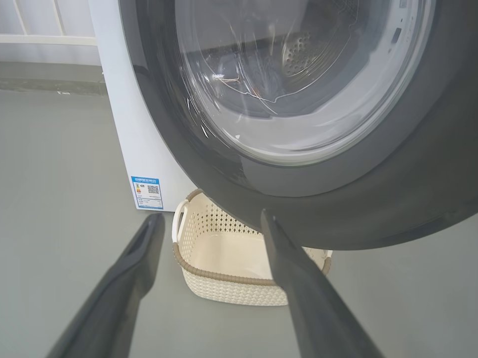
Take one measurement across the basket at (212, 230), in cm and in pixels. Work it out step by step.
Real size ≈ 23.2 cm
Edges: (196, 190), (241, 304)
Size in the image = √((241 − 196)² + (304 − 190)²) = 123 px
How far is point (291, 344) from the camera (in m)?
0.420
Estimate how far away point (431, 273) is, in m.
0.541
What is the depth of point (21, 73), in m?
1.109
